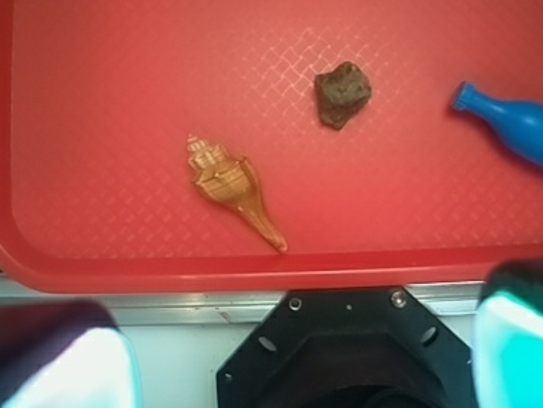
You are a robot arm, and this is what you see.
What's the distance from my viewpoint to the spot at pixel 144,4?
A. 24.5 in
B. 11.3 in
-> B
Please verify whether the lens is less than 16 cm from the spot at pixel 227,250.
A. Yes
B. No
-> B
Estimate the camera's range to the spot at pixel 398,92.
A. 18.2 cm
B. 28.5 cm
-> B
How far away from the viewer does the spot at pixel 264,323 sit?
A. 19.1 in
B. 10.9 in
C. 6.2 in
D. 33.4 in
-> B
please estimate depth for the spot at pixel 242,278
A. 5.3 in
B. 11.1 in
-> B
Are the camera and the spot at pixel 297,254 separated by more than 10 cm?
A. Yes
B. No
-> A
